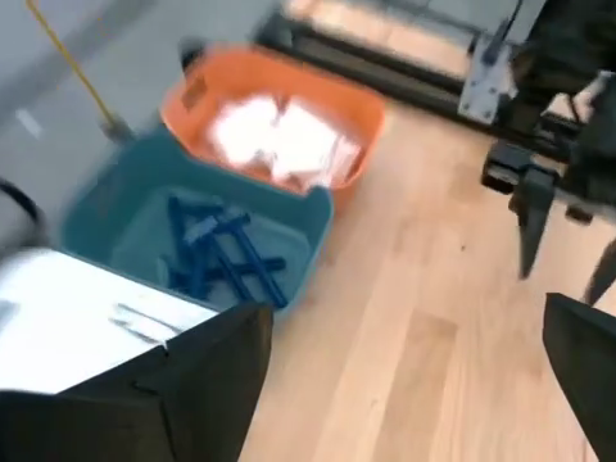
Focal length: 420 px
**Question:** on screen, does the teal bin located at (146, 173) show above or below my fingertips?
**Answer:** above

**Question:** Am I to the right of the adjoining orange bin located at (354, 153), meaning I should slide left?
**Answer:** yep

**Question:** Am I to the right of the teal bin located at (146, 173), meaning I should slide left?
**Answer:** yep

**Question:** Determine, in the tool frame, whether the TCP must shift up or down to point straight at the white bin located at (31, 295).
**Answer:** down

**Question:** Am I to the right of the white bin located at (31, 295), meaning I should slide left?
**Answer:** yep

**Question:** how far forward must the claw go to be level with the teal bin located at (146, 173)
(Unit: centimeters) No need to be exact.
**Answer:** 29 cm

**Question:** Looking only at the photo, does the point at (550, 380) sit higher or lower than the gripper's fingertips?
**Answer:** lower

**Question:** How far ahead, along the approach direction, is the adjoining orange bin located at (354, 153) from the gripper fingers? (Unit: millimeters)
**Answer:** 340 mm

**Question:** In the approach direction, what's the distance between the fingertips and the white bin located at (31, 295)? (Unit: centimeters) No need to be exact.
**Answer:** 17 cm

